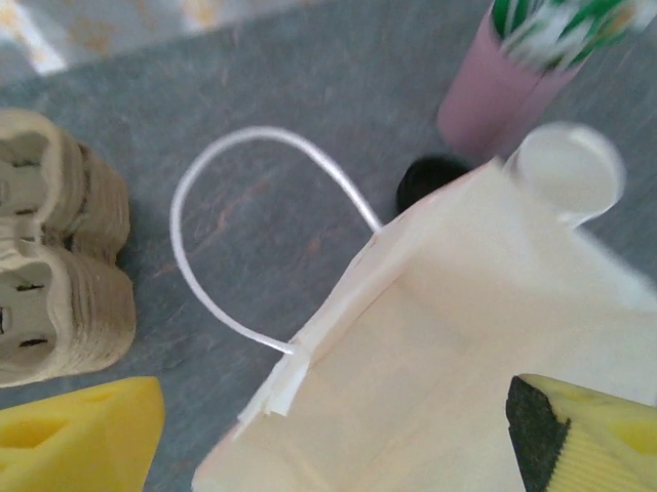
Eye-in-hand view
1. Kindly provide the distance between pixel 401,372 and pixel 243,344. Answer in centimetres. Number only.
17.3
2. Based on this photo, what's the distance between pixel 326,422 and pixel 83,224 in centimetres? Number only.
30.1
3. Compared with pixel 613,89, is pixel 401,372 closer to the camera? Answer yes or no.
Yes.
